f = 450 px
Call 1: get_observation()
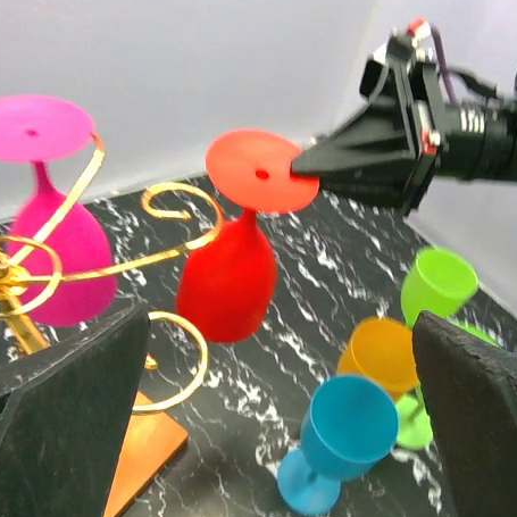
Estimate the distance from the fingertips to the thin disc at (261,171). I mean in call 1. Around 160 mm.
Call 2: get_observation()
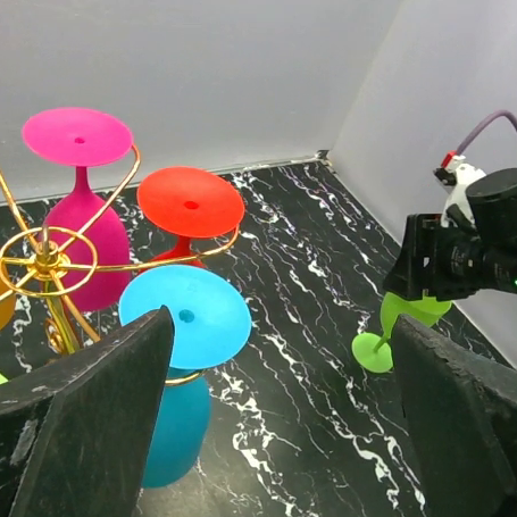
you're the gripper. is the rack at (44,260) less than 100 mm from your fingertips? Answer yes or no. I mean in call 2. No.
